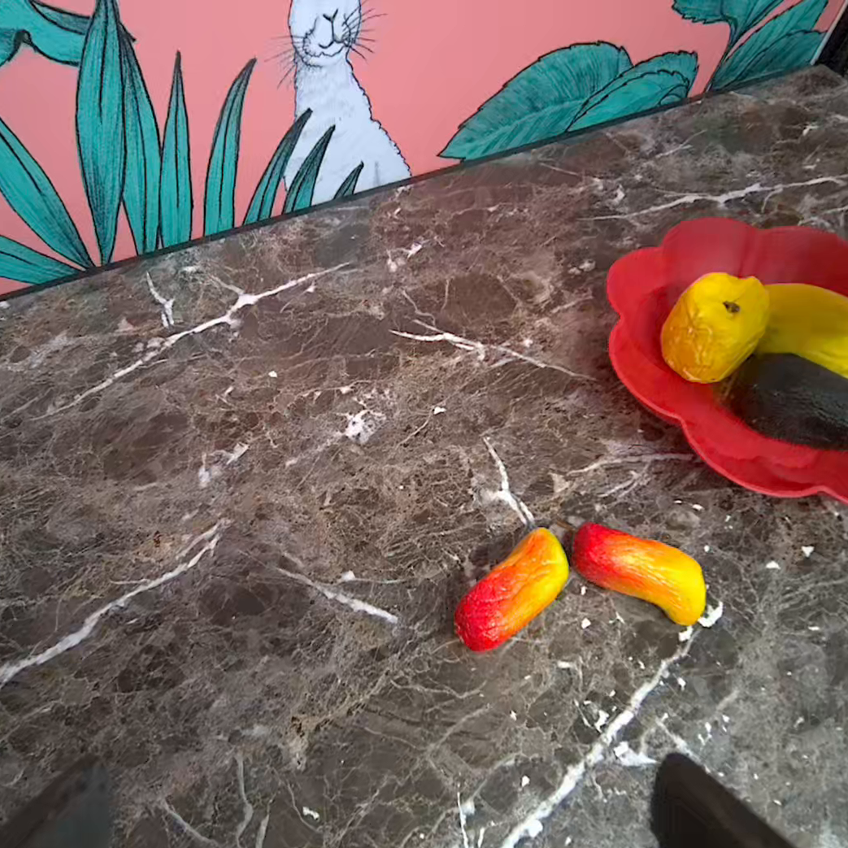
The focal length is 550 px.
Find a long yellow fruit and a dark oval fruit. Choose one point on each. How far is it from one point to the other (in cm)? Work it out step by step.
Long yellow fruit: pixel (825, 327), depth ≈ 37.8 cm
Dark oval fruit: pixel (809, 408), depth ≈ 36.5 cm
Difference across the image ≈ 5.8 cm
Depth difference = 37.8 − 36.5 = 1.3 cm
Total distance = √(difference across the image² + depth difference²) = √(5.8² + 1.3²) = 5.9 cm
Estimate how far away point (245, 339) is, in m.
0.467
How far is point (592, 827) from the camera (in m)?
0.291
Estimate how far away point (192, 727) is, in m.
0.315
